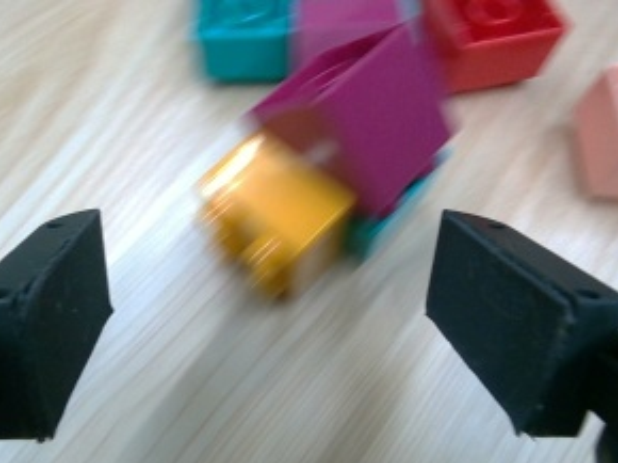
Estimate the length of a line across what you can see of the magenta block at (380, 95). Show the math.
Physical size ~ 3.5 cm
Edges: (317, 165), (421, 50)
Size in the image = sqrt((421 - 317)**2 + (165 - 50)**2) = 155 px
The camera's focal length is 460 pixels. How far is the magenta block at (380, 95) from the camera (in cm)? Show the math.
Depth = focal length * physical size / size in the image = 460 * 3.5 / 155 = 10.4 cm
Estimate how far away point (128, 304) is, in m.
0.135
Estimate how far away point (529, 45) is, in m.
0.141
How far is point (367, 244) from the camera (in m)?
0.128
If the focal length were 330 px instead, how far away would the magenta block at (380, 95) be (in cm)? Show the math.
Depth = focal length * physical size / size in the image = 330 * 3.5 / 155 = 7.5 cm
